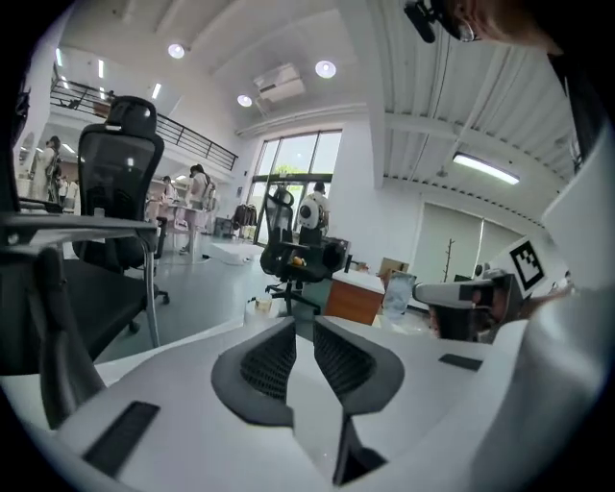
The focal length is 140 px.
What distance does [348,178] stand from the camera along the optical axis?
349.8cm

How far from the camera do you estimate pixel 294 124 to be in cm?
421.3

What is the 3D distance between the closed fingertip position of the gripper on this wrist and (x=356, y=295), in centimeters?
104.1

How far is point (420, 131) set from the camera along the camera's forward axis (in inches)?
49.66

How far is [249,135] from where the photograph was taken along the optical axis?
518.6 centimetres

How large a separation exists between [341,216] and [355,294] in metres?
2.799

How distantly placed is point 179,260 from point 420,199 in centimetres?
477.6

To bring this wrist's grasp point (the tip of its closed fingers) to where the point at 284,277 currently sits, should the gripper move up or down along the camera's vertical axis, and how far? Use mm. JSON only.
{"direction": "down", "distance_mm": 195}

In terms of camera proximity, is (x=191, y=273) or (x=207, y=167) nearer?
(x=191, y=273)

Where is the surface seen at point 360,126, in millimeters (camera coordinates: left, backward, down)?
(-1548, -3279, -3396)

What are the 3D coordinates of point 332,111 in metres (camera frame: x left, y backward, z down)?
(-0.771, -3.376, -4.002)

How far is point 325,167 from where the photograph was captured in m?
4.089

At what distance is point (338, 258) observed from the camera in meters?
3.003

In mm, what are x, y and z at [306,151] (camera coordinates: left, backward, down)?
(0, -4412, -3220)

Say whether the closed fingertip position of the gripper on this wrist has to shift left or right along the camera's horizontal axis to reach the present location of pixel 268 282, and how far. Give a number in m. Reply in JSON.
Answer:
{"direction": "left", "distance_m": 0.535}

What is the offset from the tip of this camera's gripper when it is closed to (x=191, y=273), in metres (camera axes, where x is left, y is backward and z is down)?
(1.408, -1.389, 0.281)

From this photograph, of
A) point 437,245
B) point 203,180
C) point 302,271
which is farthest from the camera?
point 437,245

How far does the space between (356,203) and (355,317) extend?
300.8 centimetres

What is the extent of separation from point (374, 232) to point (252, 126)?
19.224ft

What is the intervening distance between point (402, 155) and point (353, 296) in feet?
8.720

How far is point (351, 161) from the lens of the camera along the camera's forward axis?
345.6 centimetres

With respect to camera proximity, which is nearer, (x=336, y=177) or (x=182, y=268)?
(x=182, y=268)

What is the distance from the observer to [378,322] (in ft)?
4.319

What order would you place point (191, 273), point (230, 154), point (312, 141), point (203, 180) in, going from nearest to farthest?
point (191, 273) → point (203, 180) → point (312, 141) → point (230, 154)

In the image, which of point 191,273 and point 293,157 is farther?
point 293,157

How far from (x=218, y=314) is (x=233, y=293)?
43.0 cm

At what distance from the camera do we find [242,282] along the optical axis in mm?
1712
